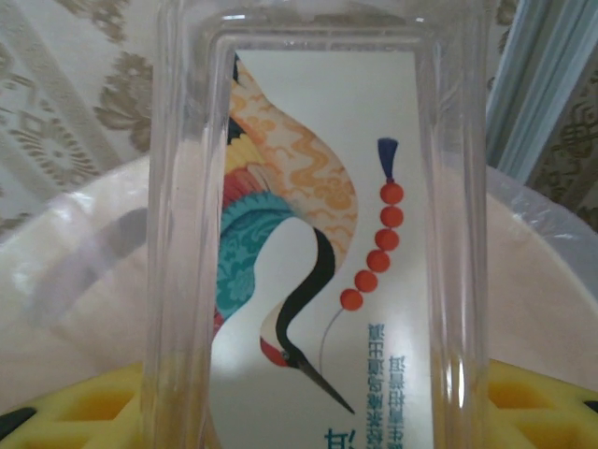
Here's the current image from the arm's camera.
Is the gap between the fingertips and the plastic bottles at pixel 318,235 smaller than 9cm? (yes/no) Yes
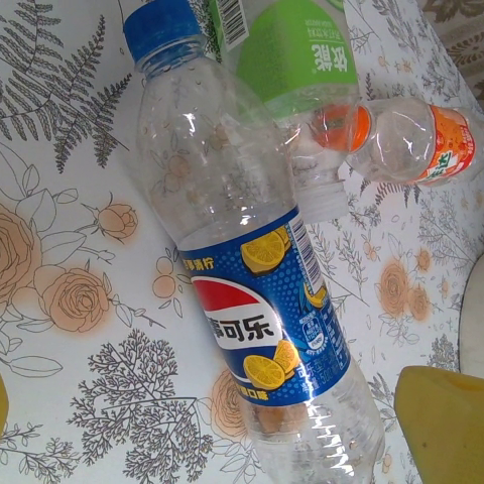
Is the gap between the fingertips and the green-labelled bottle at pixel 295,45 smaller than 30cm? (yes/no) Yes
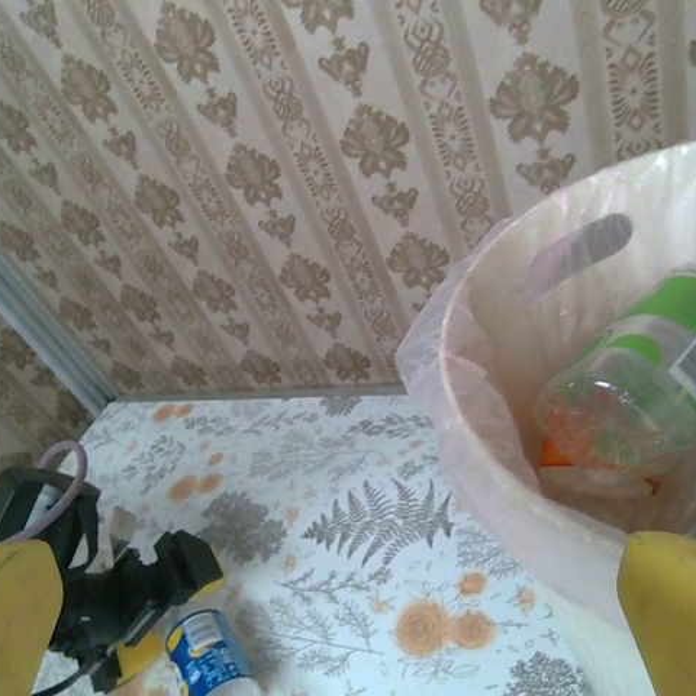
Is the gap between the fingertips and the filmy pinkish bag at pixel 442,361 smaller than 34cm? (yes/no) Yes
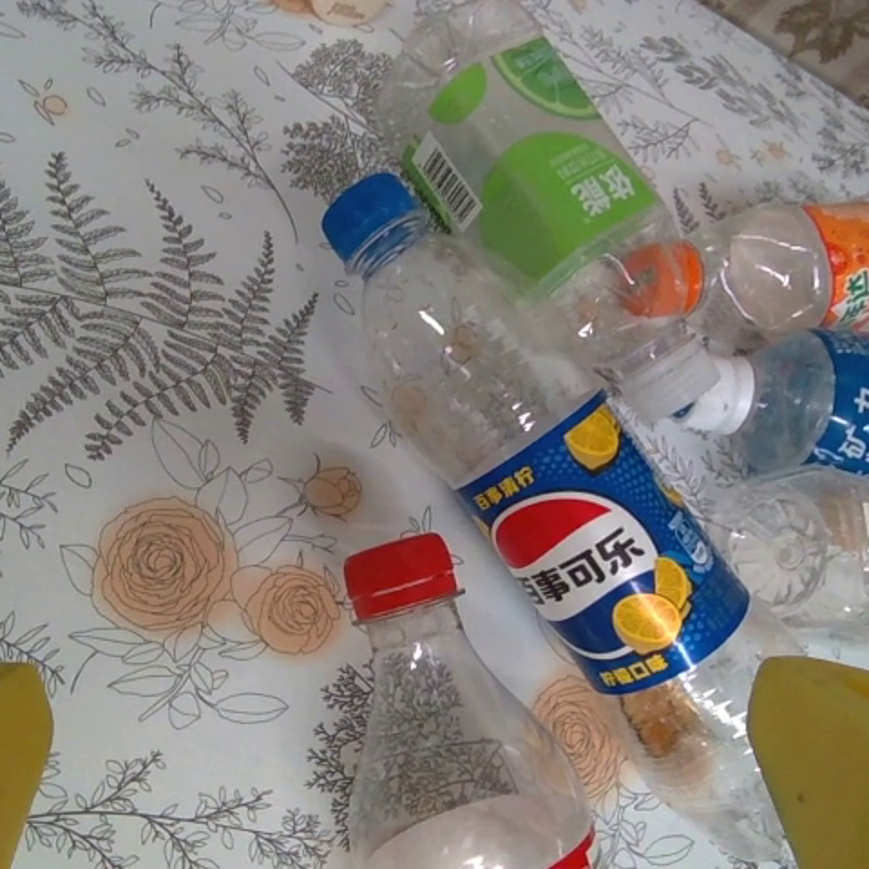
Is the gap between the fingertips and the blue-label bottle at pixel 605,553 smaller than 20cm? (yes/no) Yes
